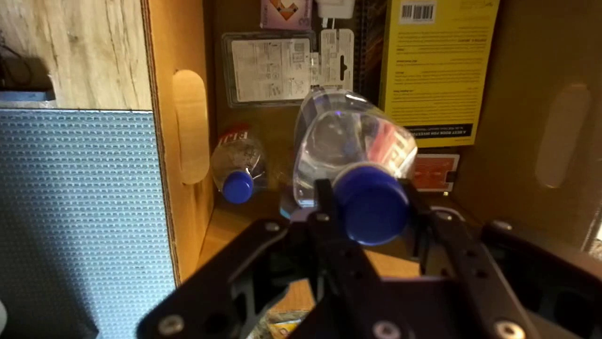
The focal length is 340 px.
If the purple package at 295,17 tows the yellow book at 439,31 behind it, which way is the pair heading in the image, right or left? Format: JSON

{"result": "left"}

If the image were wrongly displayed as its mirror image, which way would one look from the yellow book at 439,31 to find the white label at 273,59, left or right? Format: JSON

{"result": "right"}

